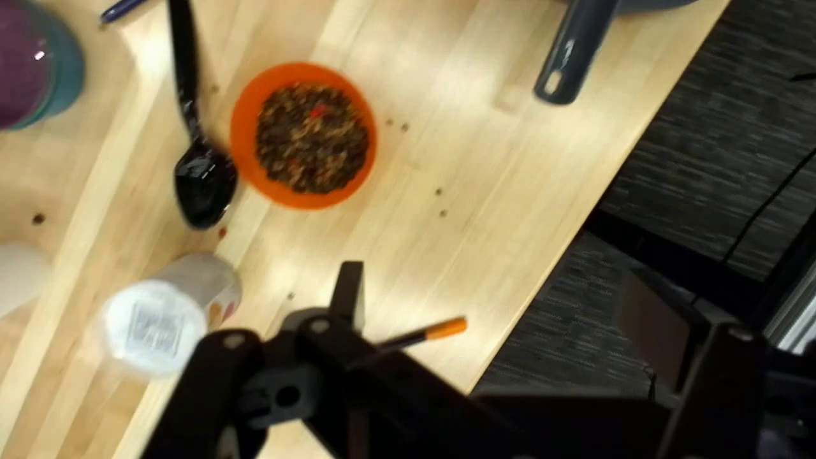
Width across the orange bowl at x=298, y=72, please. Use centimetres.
About 12.1 cm across.
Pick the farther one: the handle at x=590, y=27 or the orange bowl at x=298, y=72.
The orange bowl.
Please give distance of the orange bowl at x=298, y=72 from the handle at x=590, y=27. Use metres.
Looks like 0.226 m.
